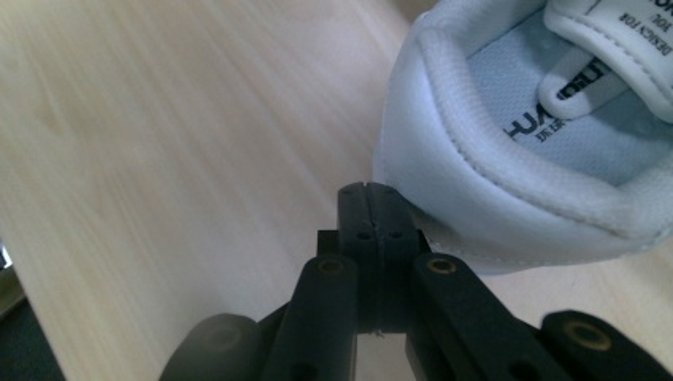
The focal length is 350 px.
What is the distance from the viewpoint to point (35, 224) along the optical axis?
0.221 metres

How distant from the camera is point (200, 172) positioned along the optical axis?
202 mm

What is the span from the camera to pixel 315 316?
0.058 metres

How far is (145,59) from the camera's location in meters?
0.219

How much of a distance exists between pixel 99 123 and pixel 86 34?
6.4 centimetres

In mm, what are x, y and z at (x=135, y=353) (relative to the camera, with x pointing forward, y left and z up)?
(197, 115, -94)

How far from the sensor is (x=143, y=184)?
0.209m

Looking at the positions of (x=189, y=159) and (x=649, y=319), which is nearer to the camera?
(x=649, y=319)

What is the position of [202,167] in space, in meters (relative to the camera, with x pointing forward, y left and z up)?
(0.203, 0.078, 0.013)

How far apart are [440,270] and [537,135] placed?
49 mm

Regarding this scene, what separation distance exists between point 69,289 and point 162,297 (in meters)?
0.065

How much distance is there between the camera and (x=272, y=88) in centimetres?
19.9

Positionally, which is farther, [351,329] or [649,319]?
[649,319]

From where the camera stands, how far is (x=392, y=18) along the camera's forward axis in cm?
19.0

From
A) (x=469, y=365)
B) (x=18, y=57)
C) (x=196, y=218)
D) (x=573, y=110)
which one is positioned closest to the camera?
(x=469, y=365)

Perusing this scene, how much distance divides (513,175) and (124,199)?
21.8 cm

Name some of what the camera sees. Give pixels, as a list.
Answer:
- shoe [491, 197]

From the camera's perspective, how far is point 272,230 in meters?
0.190
